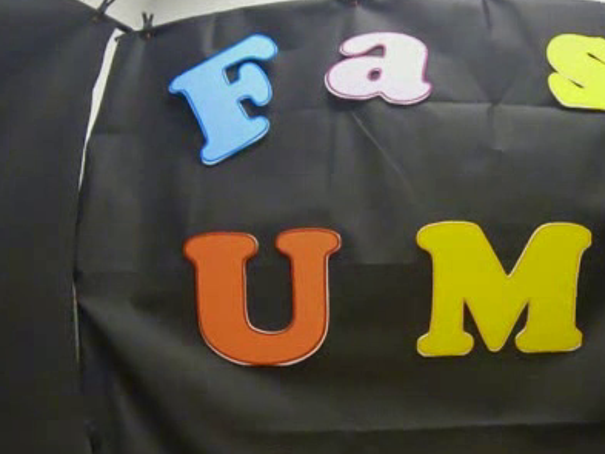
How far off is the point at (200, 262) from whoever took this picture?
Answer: 38.7 inches
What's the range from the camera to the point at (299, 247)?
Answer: 37.3 inches
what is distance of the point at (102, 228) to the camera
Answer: 40.3 inches
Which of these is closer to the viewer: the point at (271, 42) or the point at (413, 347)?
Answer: the point at (413, 347)
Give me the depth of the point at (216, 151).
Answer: 40.7 inches
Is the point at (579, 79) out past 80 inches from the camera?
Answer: no
